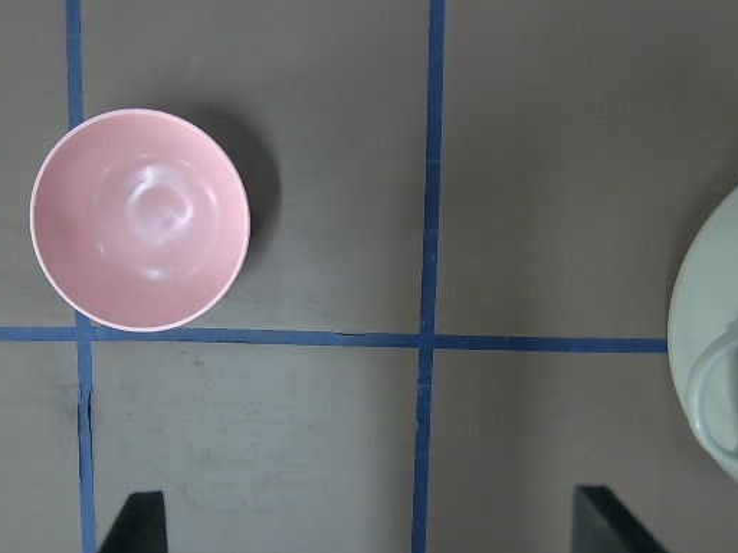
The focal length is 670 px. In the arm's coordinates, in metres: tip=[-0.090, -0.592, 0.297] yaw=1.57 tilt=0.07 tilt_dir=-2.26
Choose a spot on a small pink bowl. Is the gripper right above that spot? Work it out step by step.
Small pink bowl: pixel (140, 213)
Where the gripper would land: (356, 318)
Error right in the picture ≈ -0.144 m
Error up in the picture ≈ 0.075 m
Picture right, in the arm's axes = (cos(yaw), sin(yaw)) = (cos(1.57), sin(1.57)) = (0.001, 1.000)
Picture up, in the arm's axes = (-sin(yaw), cos(yaw)) = (-1.000, 0.001)
Move = error right * picture right + error up * picture up = -0.144 * (0.001, 1.000) + 0.075 * (-1.000, 0.001) = (-0.075, -0.144) m
Target = tip + move = (-0.090, -0.592) + (-0.075, -0.144) = (-0.165, -0.736) m
Length of the move = sqrt((-0.075)^2 + (-0.144)^2) = 0.162 m
Lined up (within 0.02 m)? 0.162 >= 0.02, so no
